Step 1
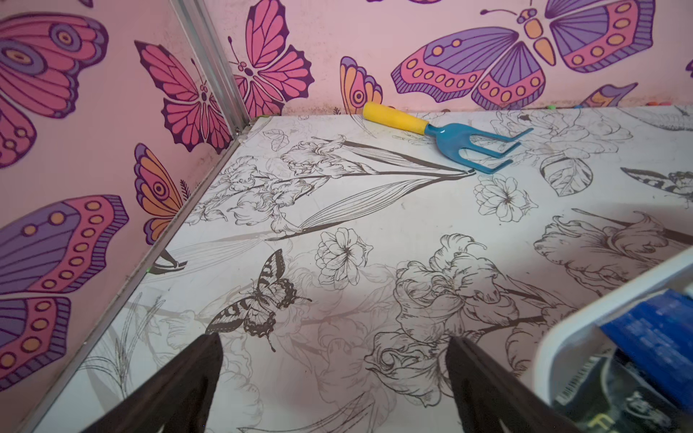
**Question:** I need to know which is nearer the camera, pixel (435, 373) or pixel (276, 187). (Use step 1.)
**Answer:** Pixel (435, 373).

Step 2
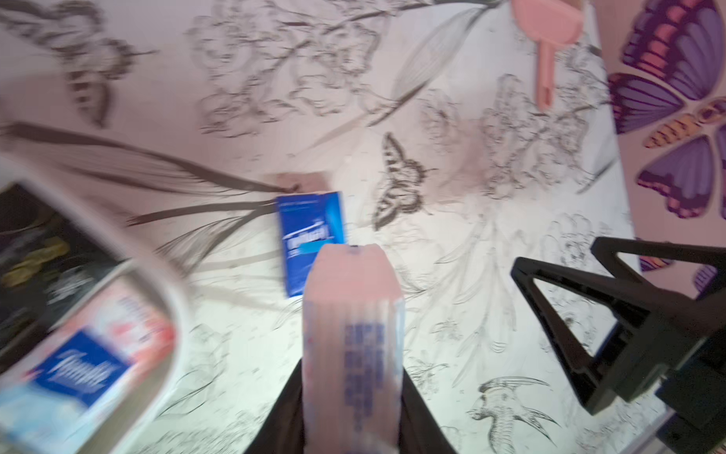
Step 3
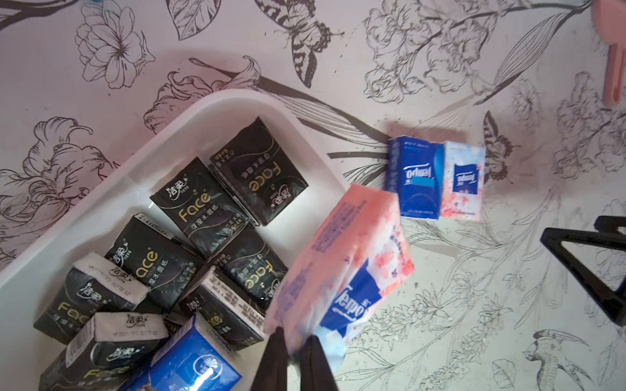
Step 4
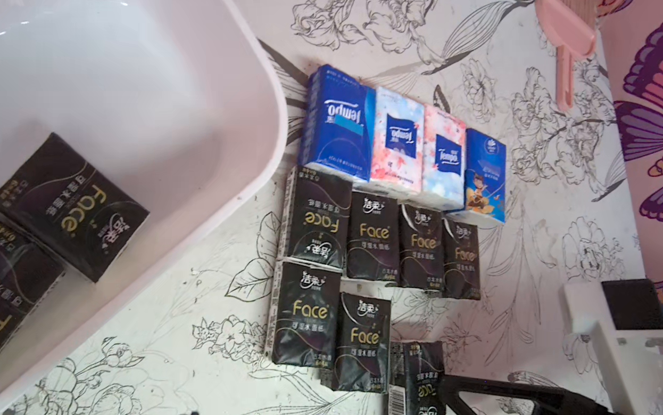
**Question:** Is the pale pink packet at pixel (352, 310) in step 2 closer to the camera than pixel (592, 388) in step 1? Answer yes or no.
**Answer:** Yes.

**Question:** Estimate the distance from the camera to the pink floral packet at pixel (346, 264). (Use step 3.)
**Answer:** About 8.4 centimetres.

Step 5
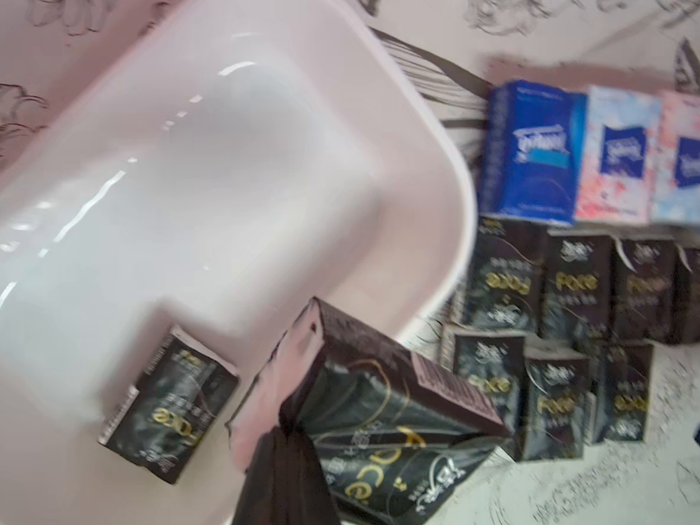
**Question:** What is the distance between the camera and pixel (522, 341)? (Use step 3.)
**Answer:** About 33.8 centimetres.

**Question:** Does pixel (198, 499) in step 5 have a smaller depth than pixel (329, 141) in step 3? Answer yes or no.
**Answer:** Yes.

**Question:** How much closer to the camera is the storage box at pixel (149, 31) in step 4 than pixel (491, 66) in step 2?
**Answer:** 7.3 centimetres.

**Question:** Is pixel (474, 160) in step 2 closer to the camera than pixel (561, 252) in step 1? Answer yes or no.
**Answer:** No.

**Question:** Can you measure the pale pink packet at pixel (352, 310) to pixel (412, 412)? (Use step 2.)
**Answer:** About 2.9 centimetres.

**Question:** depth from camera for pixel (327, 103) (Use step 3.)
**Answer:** About 25.6 centimetres.

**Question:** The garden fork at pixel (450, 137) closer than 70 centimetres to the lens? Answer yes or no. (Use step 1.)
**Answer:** Yes.

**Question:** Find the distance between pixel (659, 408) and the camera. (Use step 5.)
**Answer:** About 33.5 centimetres.

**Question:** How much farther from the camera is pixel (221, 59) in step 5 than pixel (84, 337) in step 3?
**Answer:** 5.6 centimetres.

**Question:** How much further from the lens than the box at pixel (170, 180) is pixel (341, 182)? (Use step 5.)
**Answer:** About 3.2 centimetres.

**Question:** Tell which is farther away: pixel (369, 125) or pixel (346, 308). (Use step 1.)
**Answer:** Pixel (369, 125).

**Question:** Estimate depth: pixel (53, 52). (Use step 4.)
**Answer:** About 18.8 centimetres.

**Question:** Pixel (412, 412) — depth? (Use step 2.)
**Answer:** About 6.8 centimetres.

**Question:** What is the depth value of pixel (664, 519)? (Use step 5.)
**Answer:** About 35.0 centimetres.

